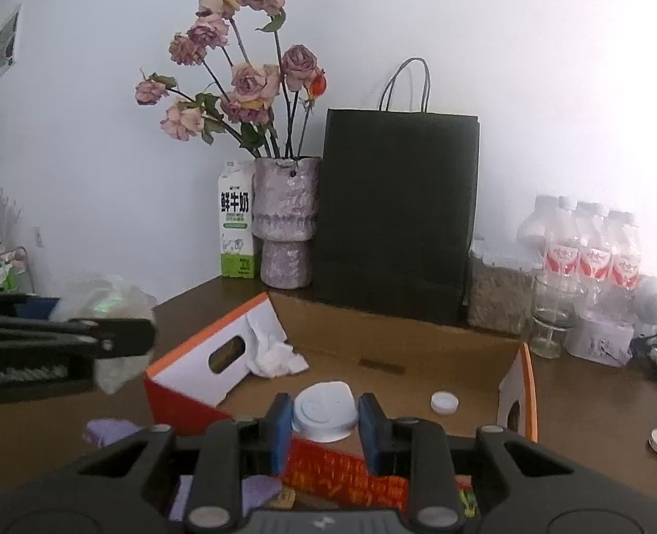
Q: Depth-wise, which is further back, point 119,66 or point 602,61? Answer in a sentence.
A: Comparing point 119,66 with point 602,61, the object at greater depth is point 119,66.
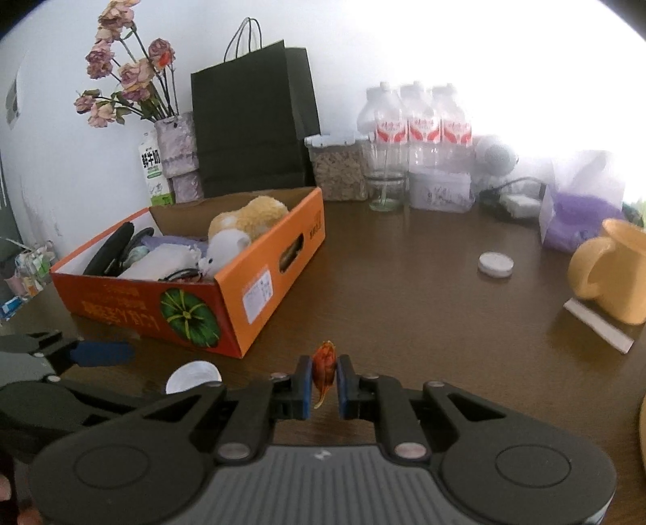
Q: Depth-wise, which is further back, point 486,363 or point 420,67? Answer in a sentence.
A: Comparing point 486,363 with point 420,67, the object at greater depth is point 420,67.
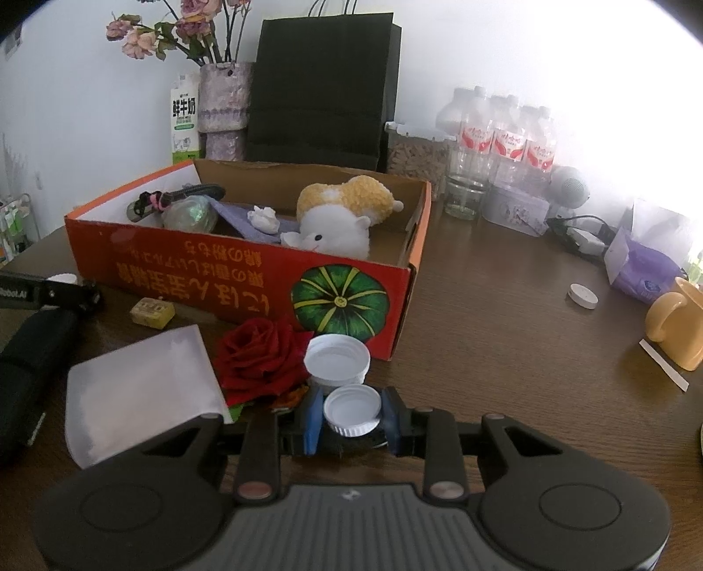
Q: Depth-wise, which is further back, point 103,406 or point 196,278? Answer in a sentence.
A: Comparing point 103,406 with point 196,278, the object at greater depth is point 196,278.
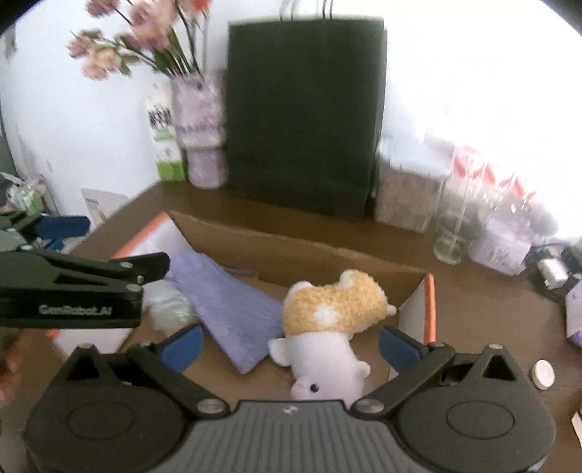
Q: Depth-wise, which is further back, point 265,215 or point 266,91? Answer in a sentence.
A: Comparing point 265,215 with point 266,91, the object at greater depth is point 265,215.
